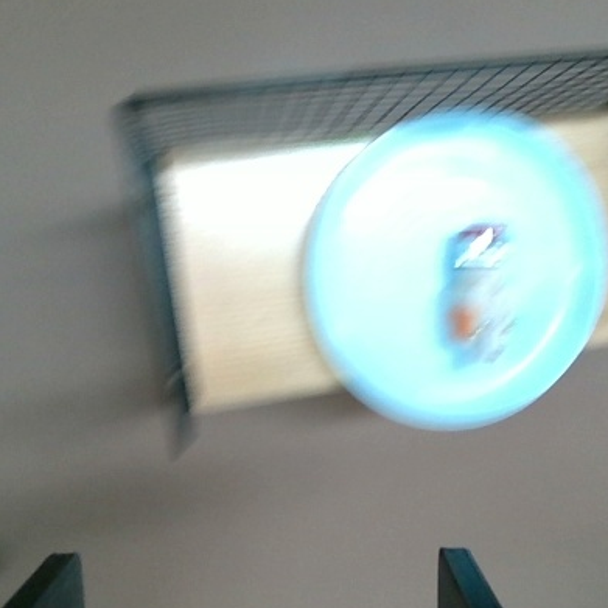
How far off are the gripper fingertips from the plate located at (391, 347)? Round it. 23 centimeters
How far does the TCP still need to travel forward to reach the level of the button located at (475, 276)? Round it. 21 centimeters
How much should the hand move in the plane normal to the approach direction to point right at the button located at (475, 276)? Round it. 12 centimeters to the right, 8 centimeters up
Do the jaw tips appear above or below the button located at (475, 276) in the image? below
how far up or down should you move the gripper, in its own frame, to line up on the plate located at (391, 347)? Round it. 4 centimeters up
